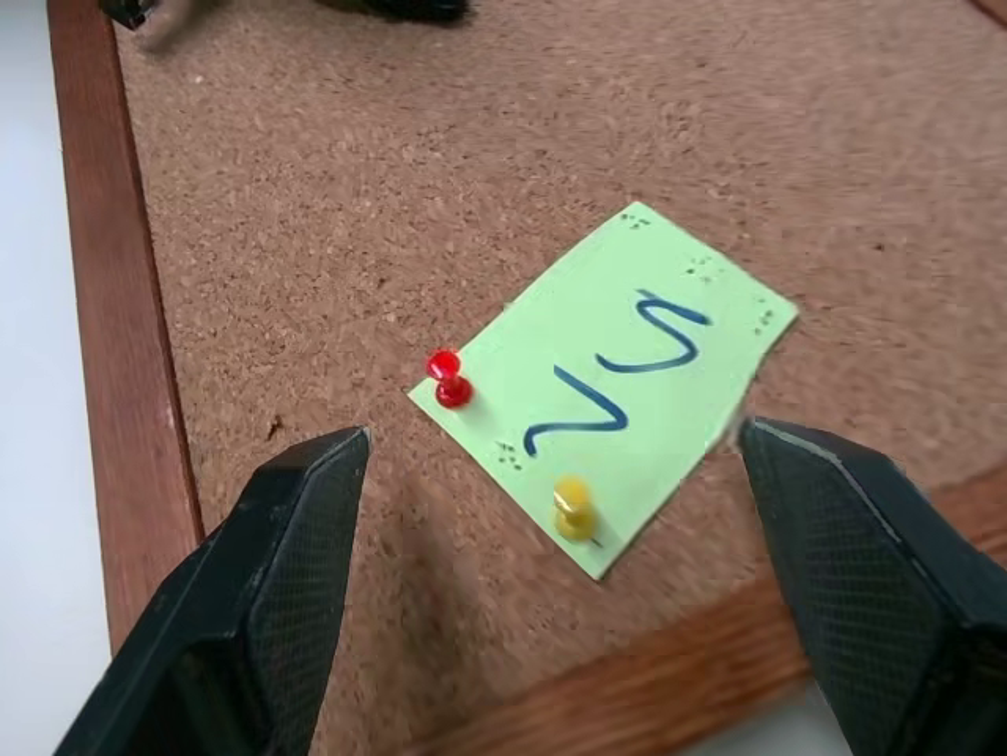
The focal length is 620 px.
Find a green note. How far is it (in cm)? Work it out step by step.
Pixel: (645, 334)
Opposite edges: (534, 283), (703, 452)
Size in pixels = sqrt((703 - 534)^2 + (452 - 283)^2) = 239 px
Actual size ≈ 5.3 cm
Distance = focal length * actual size / size in pixels = 620 * 5.3 / 239 = 13.7 cm
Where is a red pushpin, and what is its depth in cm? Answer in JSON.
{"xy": [452, 394], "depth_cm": 12.8}
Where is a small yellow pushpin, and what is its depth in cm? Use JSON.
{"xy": [571, 496], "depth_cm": 11.2}
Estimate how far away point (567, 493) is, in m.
0.11
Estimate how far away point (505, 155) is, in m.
0.16
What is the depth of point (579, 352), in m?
0.14
